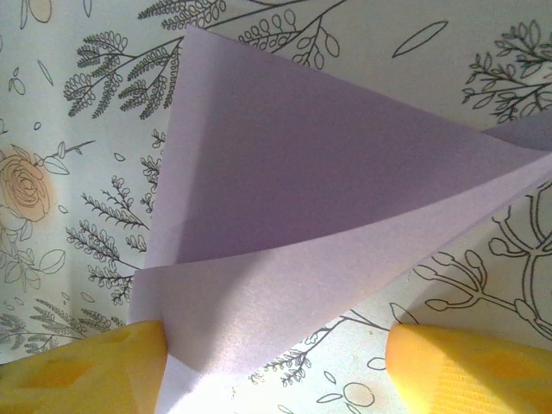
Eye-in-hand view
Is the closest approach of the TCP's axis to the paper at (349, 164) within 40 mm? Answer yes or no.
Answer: no
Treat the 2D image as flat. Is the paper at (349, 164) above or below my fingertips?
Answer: above
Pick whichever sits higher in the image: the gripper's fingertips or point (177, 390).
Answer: the gripper's fingertips
